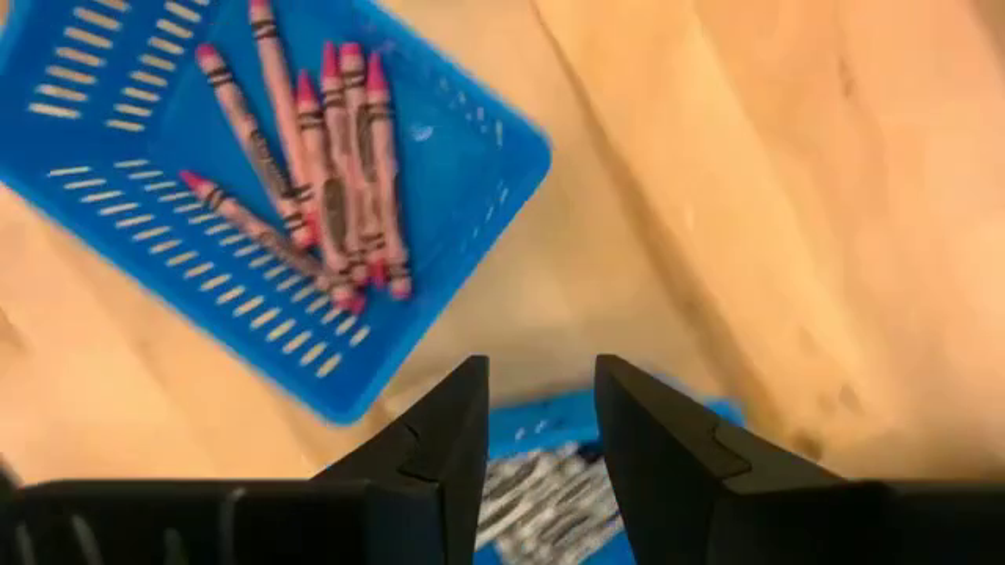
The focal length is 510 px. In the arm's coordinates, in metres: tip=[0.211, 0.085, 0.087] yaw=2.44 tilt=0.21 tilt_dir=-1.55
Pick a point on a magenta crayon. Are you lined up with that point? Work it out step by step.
Magenta crayon: at (379, 159)
Spot straight below the gripper: (562, 285)
Offset right in the picture ≈ -0.070 m
Offset up in the picture ≈ 0.049 m
Picture right, in the arm's axes = (cos(yaw), sin(yaw)) = (cos(2.44), sin(2.44)) = (-0.764, 0.645)
Picture up, in the arm's axes = (-sin(yaw), cos(yaw)) = (-0.645, -0.764)
Move = offset right × picture right + offset up × picture up = -0.070 × (-0.764, 0.645) + 0.049 × (-0.645, -0.764) = (0.022, -0.083) m
New position = tip + move = (0.211, 0.085) + (0.022, -0.083) = (0.233, 0.002) m
Distance to move = √(0.022² + (-0.083)²) = 0.086 m
Lined up (within 0.02 m)? 0.086 ≥ 0.02, so no
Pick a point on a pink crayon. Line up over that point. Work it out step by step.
Pink crayon: at (222, 203)
Spot straight below the gripper: (562, 285)
Offset right in the picture ≈ -0.136 m
Offset up in the picture ≈ 0.033 m
Picture right, in the arm's axes = (cos(yaw), sin(yaw)) = (cos(2.44), sin(2.44)) = (-0.764, 0.645)
Picture up, in the arm's axes = (-sin(yaw), cos(yaw)) = (-0.645, -0.764)
Move = offset right × picture right + offset up × picture up = -0.136 × (-0.764, 0.645) + 0.033 × (-0.645, -0.764) = (0.083, -0.113) m
New position = tip + move = (0.211, 0.085) + (0.083, -0.113) = (0.294, -0.028) m
Distance to move = √(0.083² + (-0.113)²) = 0.140 m
Lined up already (within 0.02 m)? 0.140 ≥ 0.02, so no
